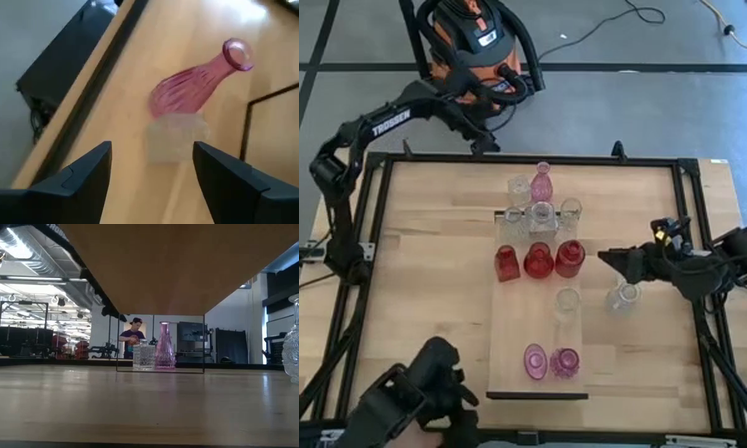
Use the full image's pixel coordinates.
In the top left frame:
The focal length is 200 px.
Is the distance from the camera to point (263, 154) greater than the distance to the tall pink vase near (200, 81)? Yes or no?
Yes.
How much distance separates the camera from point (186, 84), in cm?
23.8 centimeters.
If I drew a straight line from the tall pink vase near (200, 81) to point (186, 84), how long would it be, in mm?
18 millimeters.
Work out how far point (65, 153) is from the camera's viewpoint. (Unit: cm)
23.6 centimeters.
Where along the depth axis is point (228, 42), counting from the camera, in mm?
189 millimeters.
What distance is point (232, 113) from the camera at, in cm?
36.0 centimeters.
